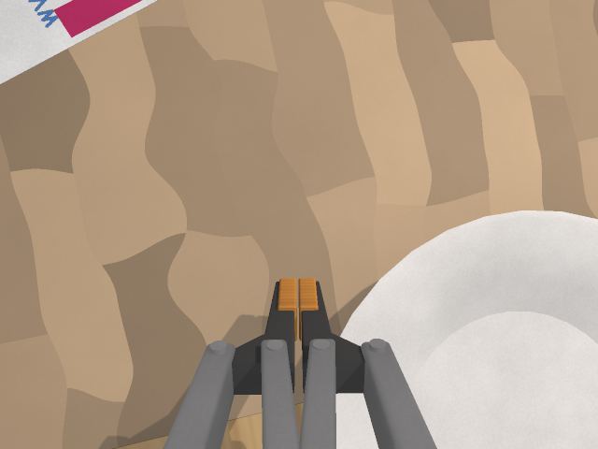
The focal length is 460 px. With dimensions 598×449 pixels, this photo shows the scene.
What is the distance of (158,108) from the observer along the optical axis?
0.614 ft

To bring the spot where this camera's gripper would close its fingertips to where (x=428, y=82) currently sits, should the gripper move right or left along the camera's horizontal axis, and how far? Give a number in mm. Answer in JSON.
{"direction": "right", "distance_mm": 57}

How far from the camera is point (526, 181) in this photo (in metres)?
0.205

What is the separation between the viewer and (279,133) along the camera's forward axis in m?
0.193

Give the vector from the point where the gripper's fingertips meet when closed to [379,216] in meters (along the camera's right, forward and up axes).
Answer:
(0.034, 0.027, 0.028)

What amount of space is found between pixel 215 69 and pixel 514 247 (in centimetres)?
14.0

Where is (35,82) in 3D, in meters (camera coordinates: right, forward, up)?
(-0.103, 0.182, 0.055)

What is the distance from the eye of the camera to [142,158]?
0.184 m

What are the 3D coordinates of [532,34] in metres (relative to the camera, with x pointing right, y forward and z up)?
(0.107, 0.213, 0.087)

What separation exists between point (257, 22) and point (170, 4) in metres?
0.036

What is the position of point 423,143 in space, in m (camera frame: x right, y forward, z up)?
(0.054, 0.201, 0.035)

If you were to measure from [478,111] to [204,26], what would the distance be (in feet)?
0.407

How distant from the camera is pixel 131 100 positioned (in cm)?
18.6

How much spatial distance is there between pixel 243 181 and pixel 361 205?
0.163ft

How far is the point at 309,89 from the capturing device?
19.7 cm

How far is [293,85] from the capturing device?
0.642ft

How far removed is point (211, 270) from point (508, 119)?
0.146 m

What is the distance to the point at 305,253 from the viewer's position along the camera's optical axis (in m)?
0.189

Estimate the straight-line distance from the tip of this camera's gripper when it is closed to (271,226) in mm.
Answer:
34

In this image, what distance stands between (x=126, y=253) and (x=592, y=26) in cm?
23.3

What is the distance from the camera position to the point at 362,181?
0.640 feet
